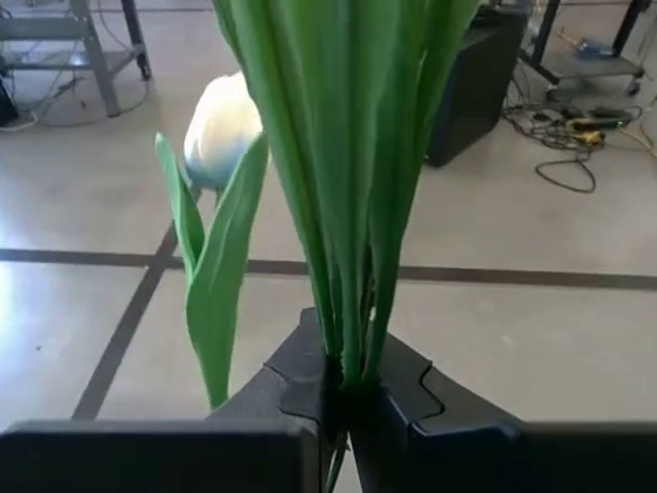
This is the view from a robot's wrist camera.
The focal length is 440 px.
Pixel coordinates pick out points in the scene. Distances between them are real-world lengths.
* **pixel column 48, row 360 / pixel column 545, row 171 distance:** 212 centimeters
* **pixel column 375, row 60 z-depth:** 7 centimeters
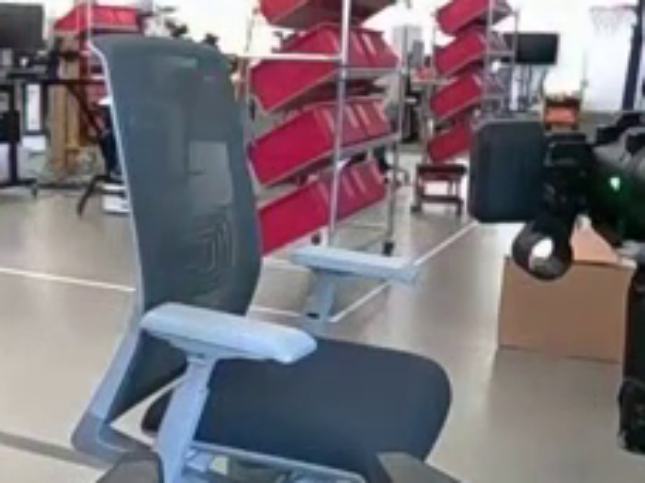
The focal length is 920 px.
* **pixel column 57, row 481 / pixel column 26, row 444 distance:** 26 centimeters
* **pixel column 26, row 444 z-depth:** 259 centimeters
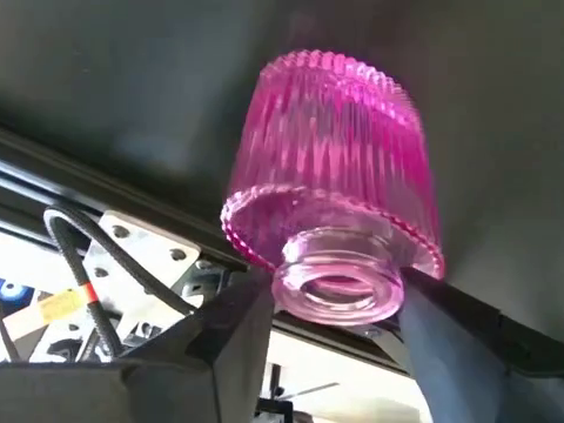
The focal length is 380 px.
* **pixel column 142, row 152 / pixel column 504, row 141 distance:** 16 centimeters
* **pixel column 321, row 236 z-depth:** 10 centimeters
